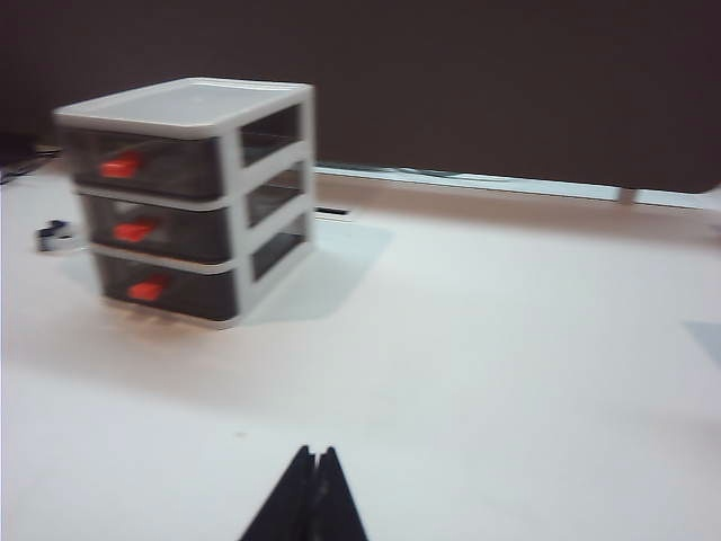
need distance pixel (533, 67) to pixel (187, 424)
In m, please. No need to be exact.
Approx. 0.51m
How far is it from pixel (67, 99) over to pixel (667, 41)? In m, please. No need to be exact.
Approx. 0.82m
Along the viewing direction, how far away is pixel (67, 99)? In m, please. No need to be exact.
Approx. 0.80m
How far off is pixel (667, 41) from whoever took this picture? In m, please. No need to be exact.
Approx. 0.53m
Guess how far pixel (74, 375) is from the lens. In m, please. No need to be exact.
Approx. 0.36m
